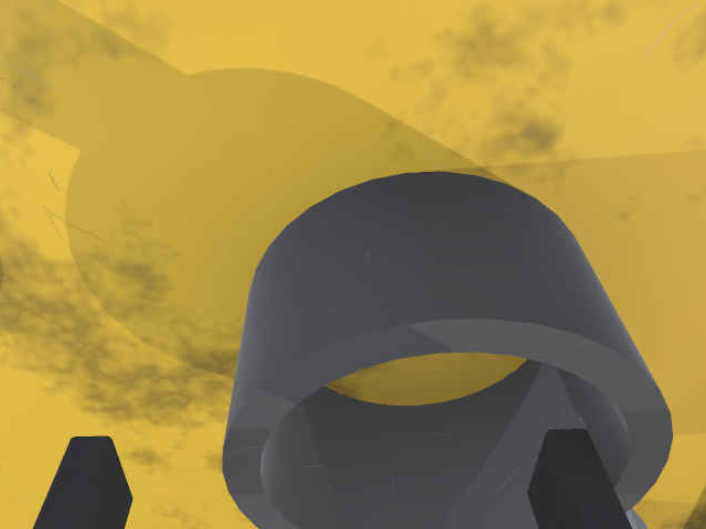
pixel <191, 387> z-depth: 178 millimeters.
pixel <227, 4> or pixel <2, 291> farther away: Pixel <2, 291>.
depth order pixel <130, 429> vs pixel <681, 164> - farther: Pixel <130, 429>.
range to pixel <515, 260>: 111 millimeters.
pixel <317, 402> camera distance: 171 millimeters.
